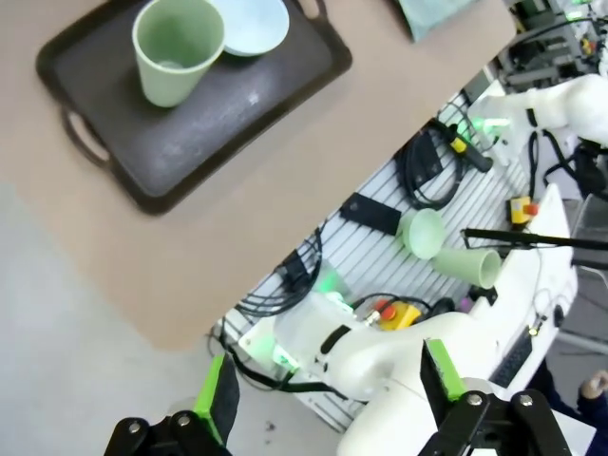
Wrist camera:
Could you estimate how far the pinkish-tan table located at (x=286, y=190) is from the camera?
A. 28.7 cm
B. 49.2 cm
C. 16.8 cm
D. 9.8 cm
B.

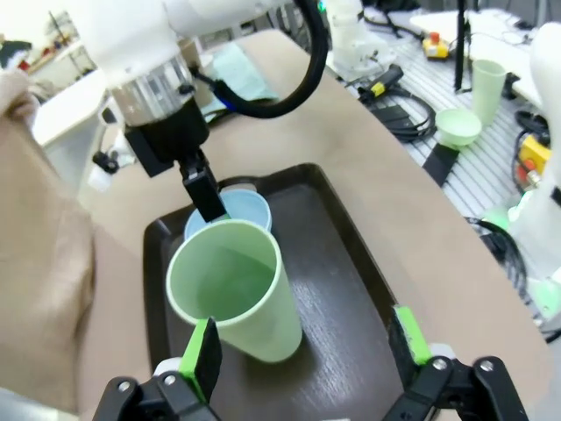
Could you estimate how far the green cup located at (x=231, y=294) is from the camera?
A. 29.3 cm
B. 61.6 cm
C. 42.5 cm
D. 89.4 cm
A.

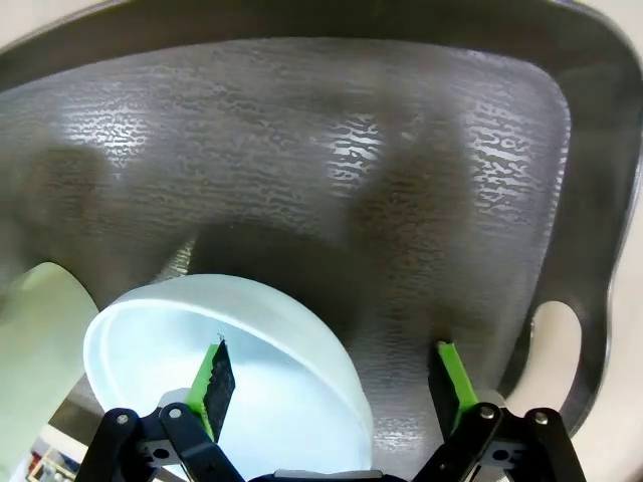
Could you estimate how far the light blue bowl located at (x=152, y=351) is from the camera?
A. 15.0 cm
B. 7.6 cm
A.

